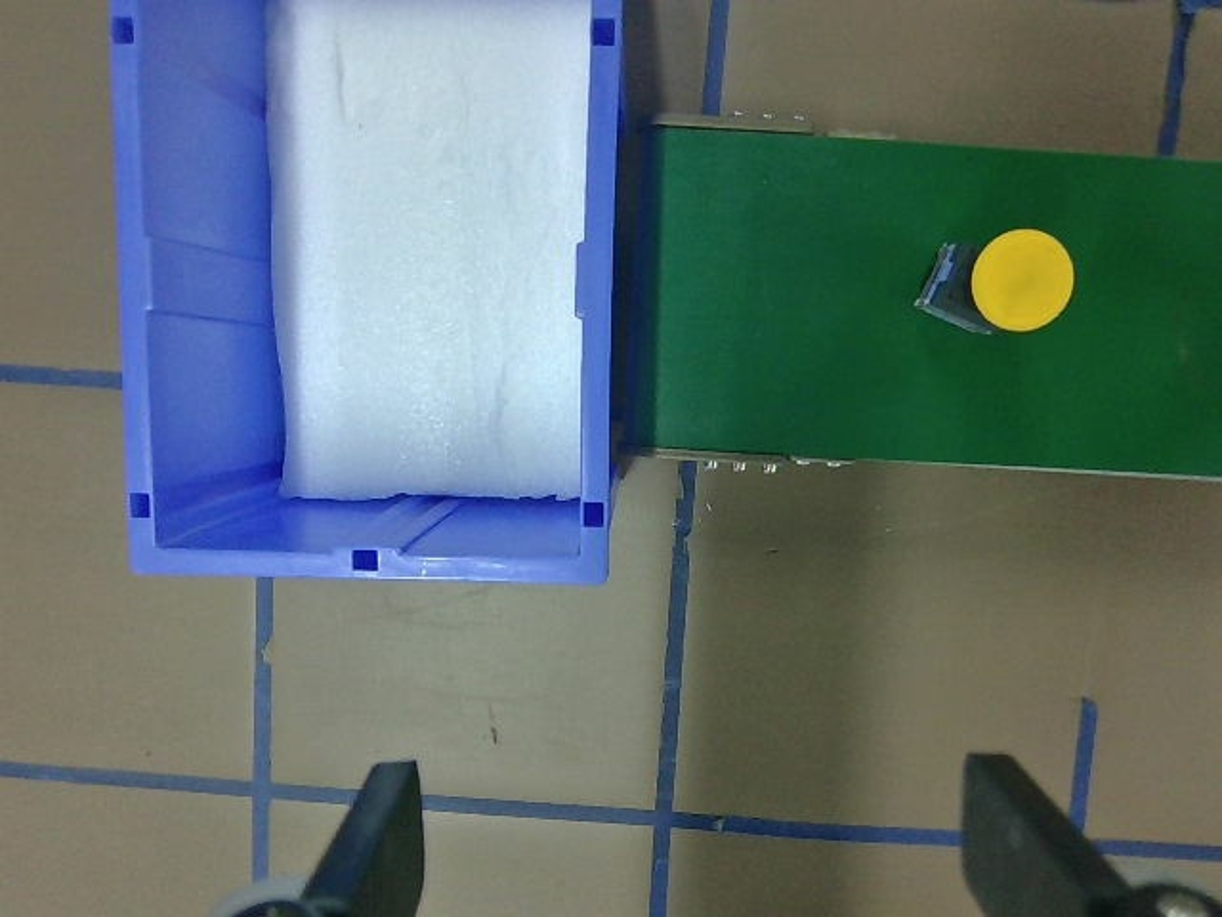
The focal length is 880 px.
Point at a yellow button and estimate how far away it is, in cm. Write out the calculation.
Position in the image: (1024, 268)
Edge pixels: (972, 280), (1074, 280)
Span in pixels = 1074 - 972 = 102 px
True span ~ 4.3 cm
Distance from the camera = focal length * true span / span in pixels = 880 * 4.3 / 102 = 37.1 cm
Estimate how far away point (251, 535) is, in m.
0.392
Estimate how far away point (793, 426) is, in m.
0.431
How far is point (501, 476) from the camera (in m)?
0.455
